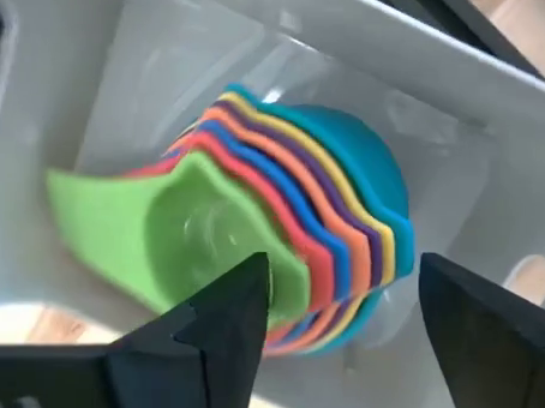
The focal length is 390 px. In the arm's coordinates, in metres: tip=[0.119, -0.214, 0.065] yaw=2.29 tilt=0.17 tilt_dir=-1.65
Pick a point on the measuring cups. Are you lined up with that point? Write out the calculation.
Measuring cups: at (280, 214)
Spot straight below the gripper: (353, 207)
Error right in the picture: about -0.020 m
Error up in the picture: about 0.015 m
Picture right, in the arm's axes = (cos(yaw), sin(yaw)) = (cos(2.29), sin(2.29)) = (-0.659, 0.752)
Picture up, in the arm's axes = (-sin(yaw), cos(yaw)) = (-0.752, -0.659)
Move = error right * picture right + error up * picture up = -0.020 * (-0.659, 0.752) + 0.015 * (-0.752, -0.659) = (0.002, -0.025) m
Target = tip + move = (0.119, -0.214) + (0.002, -0.025) = (0.121, -0.239) m
Distance to move = sqrt(0.002^2 + (-0.025)^2) = 0.025 m
Lined up (within 0.02 m)? 0.025 >= 0.02, so no
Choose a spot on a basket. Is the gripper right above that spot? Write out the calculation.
Basket: at (497, 142)
Spot straight below the gripper: (353, 207)
Error right in the picture: about 0.063 m
Error up in the picture: about 0.031 m
Picture right, in the arm's axes = (cos(yaw), sin(yaw)) = (cos(2.29), sin(2.29)) = (-0.659, 0.752)
Picture up, in the arm's axes = (-sin(yaw), cos(yaw)) = (-0.752, -0.659)
Move = error right * picture right + error up * picture up = 0.063 * (-0.659, 0.752) + 0.031 * (-0.752, -0.659) = (-0.065, 0.027) m
Target = tip + move = (0.119, -0.214) + (-0.065, 0.027) = (0.054, -0.187) m
Distance to move = sqrt((-0.065)^2 + 0.027^2) = 0.070 m
Lined up (within 0.02 m)? 0.070 >= 0.02, so no
